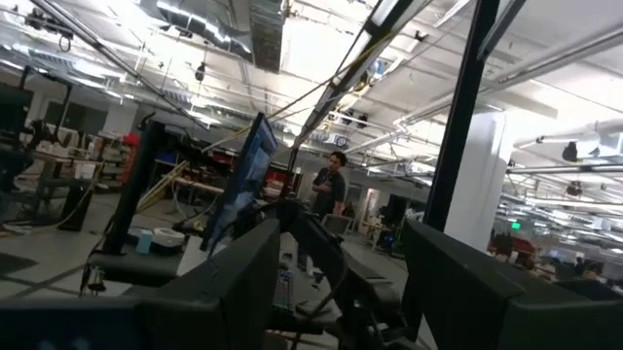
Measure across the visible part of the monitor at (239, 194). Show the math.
Actual span ≈ 38.8 cm
Opposite edges: (218, 240), (270, 127)
Span in the image = sqrt((270 - 218)^2 + (240 - 127)^2) = 124 px
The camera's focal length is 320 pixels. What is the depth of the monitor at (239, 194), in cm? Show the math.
Depth = focal length * actual span / span in the image = 320 * 38.8 / 124 = 100.1 cm
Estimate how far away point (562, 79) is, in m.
3.065
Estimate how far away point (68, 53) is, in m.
4.633
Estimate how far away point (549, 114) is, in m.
3.630
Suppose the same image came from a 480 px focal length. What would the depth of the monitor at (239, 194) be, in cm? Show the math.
Depth = focal length * actual span / span in the image = 480 * 38.8 / 124 = 150.2 cm
